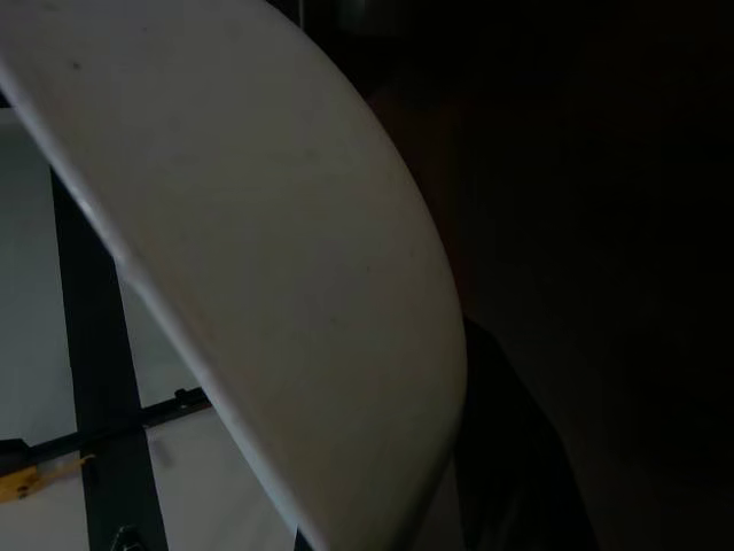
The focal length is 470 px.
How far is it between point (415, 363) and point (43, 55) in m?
0.065

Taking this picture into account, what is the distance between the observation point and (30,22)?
0.062m

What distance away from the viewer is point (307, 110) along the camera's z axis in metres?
0.068

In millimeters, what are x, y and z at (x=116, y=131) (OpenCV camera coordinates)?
(-34, -19, 62)

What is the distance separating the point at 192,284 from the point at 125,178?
0.67 inches

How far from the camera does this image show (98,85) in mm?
64

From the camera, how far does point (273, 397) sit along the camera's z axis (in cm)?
5.7

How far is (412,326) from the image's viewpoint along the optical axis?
6.6cm

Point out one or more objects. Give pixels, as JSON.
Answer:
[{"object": "bowl", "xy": [265, 264]}]

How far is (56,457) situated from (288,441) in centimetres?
98.0

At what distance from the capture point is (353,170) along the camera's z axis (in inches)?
2.69

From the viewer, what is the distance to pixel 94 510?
2.605ft

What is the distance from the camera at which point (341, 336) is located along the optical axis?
2.42 inches

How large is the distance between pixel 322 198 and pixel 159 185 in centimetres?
2.2

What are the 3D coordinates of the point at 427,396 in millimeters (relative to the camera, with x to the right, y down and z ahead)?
(8, 18, 66)
